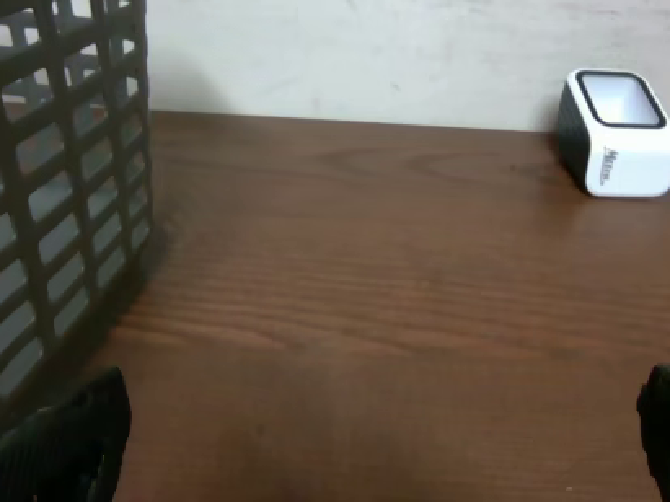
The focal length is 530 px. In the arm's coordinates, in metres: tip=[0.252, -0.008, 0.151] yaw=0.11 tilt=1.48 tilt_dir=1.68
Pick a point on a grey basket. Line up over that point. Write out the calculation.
Grey basket: at (5, 165)
Spot straight below the gripper: below the image
Offset right in the image ≈ -0.140 m
Offset up in the image ≈ 0.112 m
Image right, in the arm's axes = (cos(yaw), sin(yaw)) = (cos(0.11), sin(0.11)) = (0.994, 0.110)
Image up, in the arm's axes = (-sin(yaw), cos(yaw)) = (-0.110, 0.994)
Move = offset right · image right + offset up · image up = -0.140 · (0.994, 0.110) + 0.112 · (-0.110, 0.994) = (-0.151, 0.096) m
Target = tip + move = (0.252, -0.008) + (-0.151, 0.096) = (0.101, 0.088) m
Distance to move = √((-0.151)² + 0.096²) = 0.179 m
Already lined up (within 0.02 m)? 0.179 ≥ 0.02, so no
